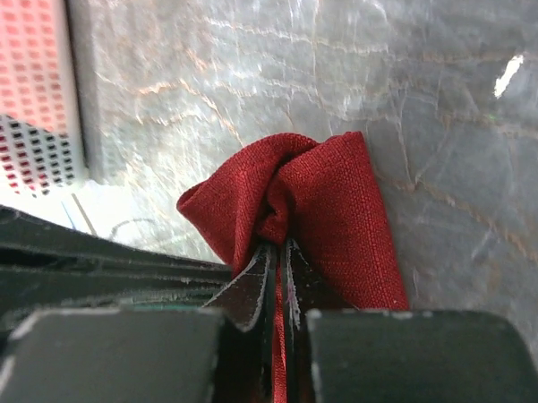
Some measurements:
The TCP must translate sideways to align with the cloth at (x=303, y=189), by 8 mm to the right.
